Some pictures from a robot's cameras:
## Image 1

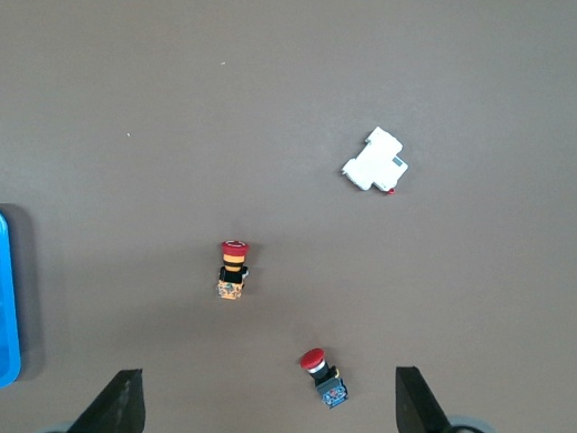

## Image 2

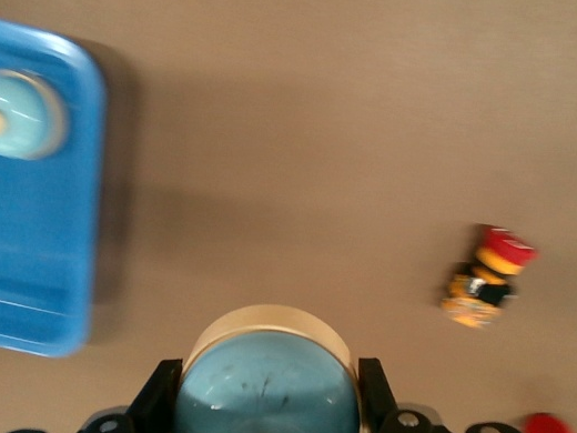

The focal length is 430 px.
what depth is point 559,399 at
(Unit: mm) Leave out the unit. 382
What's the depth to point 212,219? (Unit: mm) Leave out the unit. 352
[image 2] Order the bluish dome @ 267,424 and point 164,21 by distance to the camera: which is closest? bluish dome @ 267,424
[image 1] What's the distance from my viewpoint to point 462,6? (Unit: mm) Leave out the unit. 581
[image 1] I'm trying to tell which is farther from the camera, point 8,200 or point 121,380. point 8,200
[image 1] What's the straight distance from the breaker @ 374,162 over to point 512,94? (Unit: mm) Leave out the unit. 220
